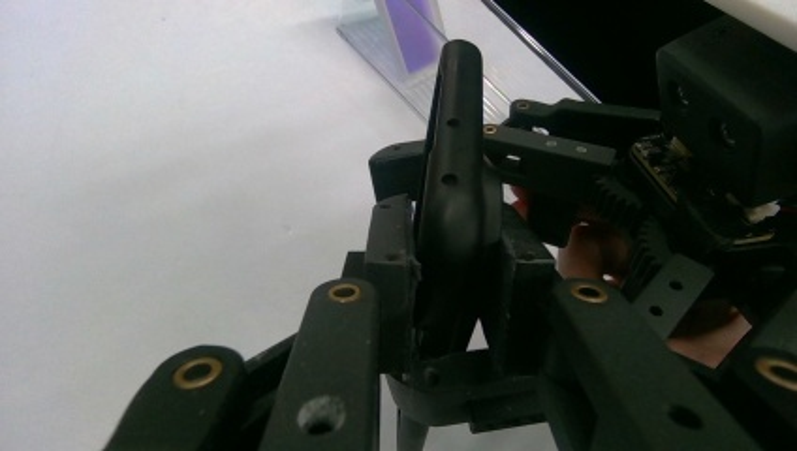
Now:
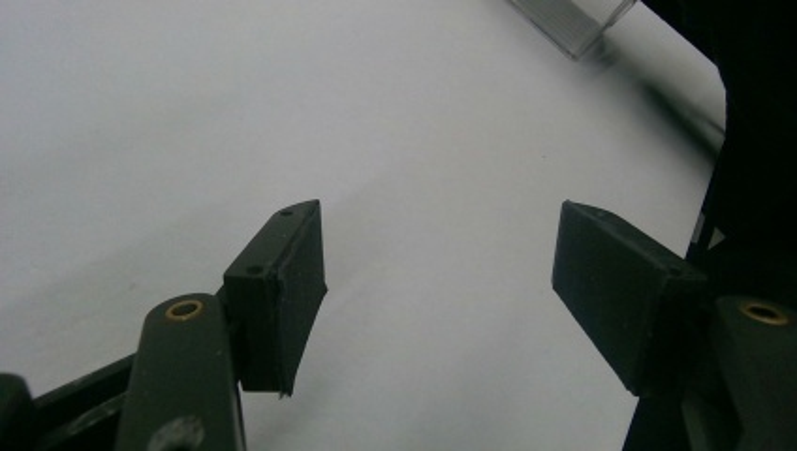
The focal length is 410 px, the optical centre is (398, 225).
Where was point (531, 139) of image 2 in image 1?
hidden
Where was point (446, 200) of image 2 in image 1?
hidden
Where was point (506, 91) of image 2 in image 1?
hidden
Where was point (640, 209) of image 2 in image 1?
hidden
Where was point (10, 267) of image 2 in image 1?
out of view
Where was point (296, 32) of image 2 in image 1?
[222, 237]
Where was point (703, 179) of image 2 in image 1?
hidden
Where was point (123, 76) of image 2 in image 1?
[36, 318]
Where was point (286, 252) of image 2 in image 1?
on the gripper
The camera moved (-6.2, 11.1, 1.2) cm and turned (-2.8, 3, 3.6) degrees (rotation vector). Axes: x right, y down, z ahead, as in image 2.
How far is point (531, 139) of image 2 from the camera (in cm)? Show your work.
Match in image 1: hidden, so can't triangulate
Estimated depth ≈ 26.7 cm
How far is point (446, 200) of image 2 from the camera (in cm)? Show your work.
Match in image 1: hidden, so can't triangulate
Estimated depth ≈ 21.3 cm
